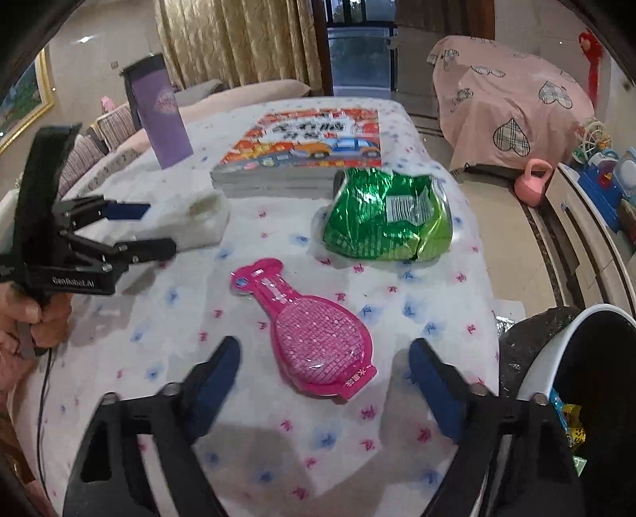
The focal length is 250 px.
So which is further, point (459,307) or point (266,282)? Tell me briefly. Farther: point (266,282)
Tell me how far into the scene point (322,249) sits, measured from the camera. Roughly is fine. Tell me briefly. Roughly 17 cm.
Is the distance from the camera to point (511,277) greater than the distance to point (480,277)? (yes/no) Yes
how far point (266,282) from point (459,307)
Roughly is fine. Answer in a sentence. It comes to 12 cm.
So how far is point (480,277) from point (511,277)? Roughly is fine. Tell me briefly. About 78 cm.
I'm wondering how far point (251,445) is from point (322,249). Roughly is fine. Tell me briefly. 13 cm
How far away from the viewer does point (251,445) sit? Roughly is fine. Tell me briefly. Roughly 10 cm.
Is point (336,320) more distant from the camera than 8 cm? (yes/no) Yes
